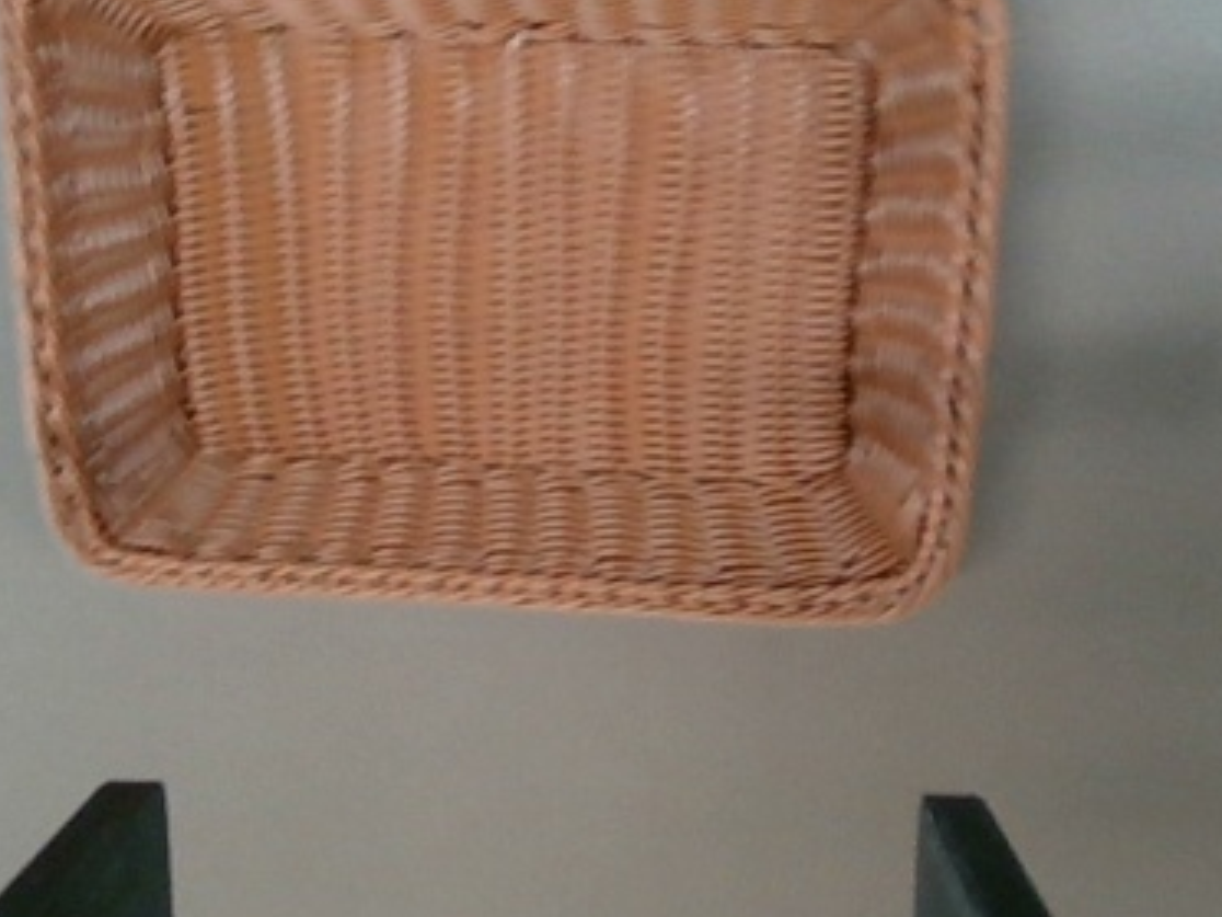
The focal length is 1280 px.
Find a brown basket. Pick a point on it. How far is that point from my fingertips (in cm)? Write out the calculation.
Where the fingertips would meet: pixel (544, 863), depth ≈ 16.4 cm
Brown basket: pixel (494, 261), depth ≈ 50.6 cm
Ahead = object depth - fingertip depth = 50.6 - 16.4 = 34.2 cm
Right of the fingertips ≈ -4.1 cm
Down from the fingertips ≈ -11.0 cm
Straight-line distance = √(ahead² + right² + down²) = √(34.2² + (-4.1)² + (-11.0)²) = 36.2 cm
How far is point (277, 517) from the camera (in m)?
0.504
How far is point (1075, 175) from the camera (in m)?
0.491
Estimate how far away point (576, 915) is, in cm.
58.1
